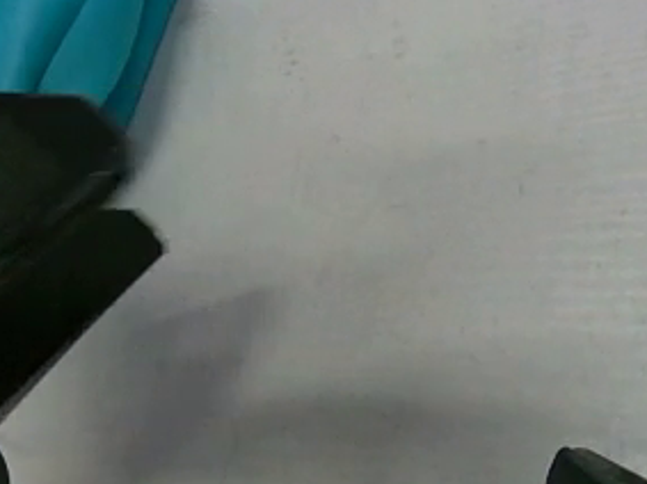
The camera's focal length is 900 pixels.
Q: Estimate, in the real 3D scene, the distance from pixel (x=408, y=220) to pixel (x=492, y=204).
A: They're about 0.9 in apart.
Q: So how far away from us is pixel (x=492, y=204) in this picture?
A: That's 8.3 in.
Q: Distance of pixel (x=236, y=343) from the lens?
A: That's 9.5 in.
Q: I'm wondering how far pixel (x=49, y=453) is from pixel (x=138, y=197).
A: Just about 3.4 in.
